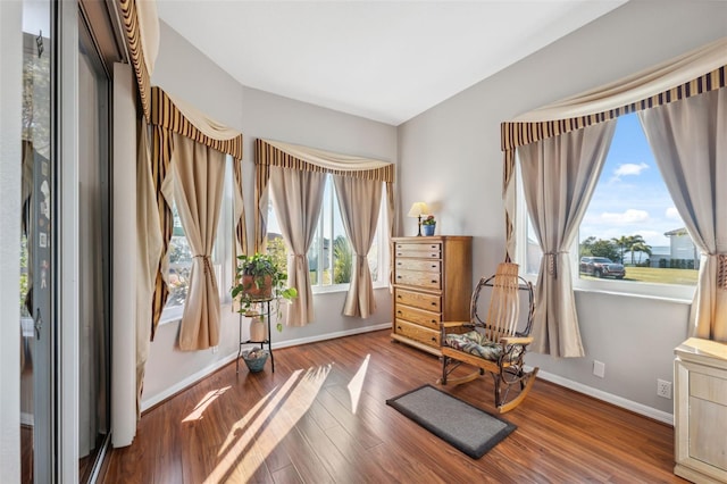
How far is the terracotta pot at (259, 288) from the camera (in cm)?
287.1
